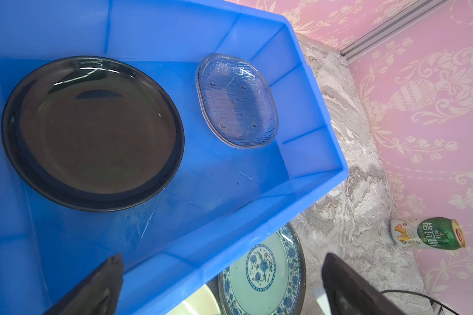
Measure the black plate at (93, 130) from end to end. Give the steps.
Real span ≈ 14.1 cm
Endpoints: (87, 210), (98, 57)
Span in the image = √((98 - 87)² + (210 - 57)²) = 153 px
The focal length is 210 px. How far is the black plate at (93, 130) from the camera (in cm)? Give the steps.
Distance from the camera = focal length · real span / span in the image = 210 · 14.1 / 153 = 19.4 cm
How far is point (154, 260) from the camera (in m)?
0.199
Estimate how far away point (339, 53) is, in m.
0.698
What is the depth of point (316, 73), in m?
0.533
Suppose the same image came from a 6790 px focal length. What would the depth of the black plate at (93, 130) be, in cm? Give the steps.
Distance from the camera = focal length · real span / span in the image = 6790 · 14.1 / 153 = 625.7 cm
